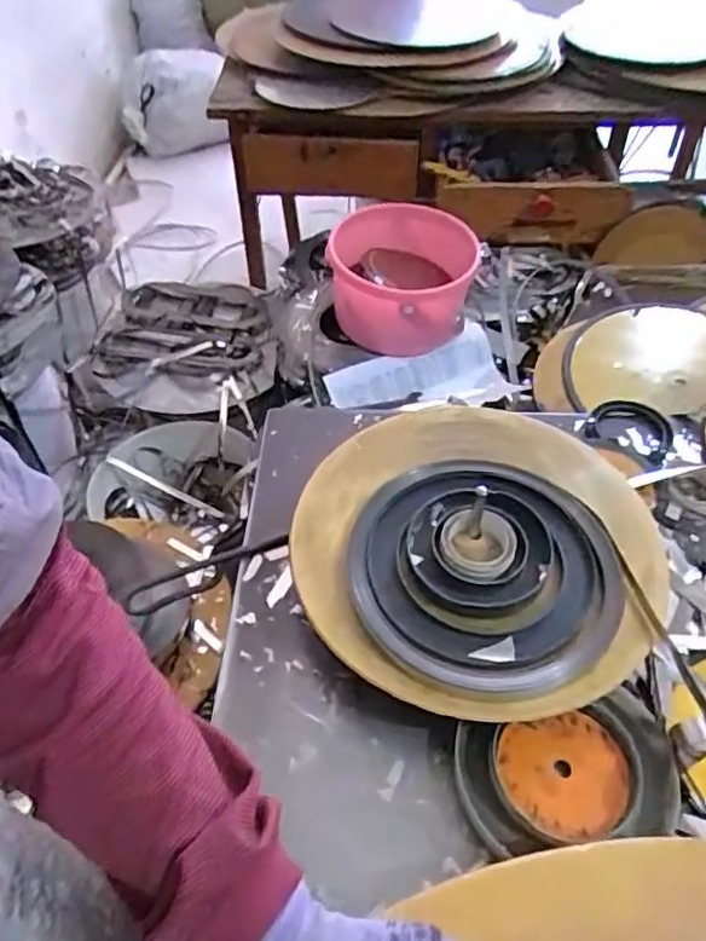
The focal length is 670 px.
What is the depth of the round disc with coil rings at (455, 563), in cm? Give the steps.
Opposite edges: (290, 563), (667, 563)
True size ≈ 30.1 cm
Apparent size = 667 − 290 = 377 px
Depth = focal length × true size / apparent size = 670 × 30.1 / 377 = 53.5 cm
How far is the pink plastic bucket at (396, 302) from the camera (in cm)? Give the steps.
Opposite edges: (325, 260), (480, 260)
True size ≈ 23.3 cm
Apparent size = 480 − 325 = 155 px
Depth = focal length × true size / apparent size = 670 × 23.3 / 155 = 100.7 cm
